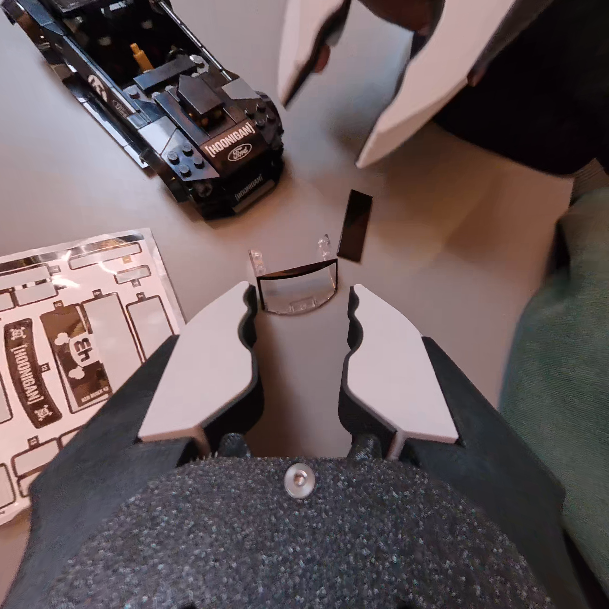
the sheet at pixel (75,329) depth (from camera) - 12.3cm
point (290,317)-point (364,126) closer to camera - Point (290,317)
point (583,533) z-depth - 11.9cm
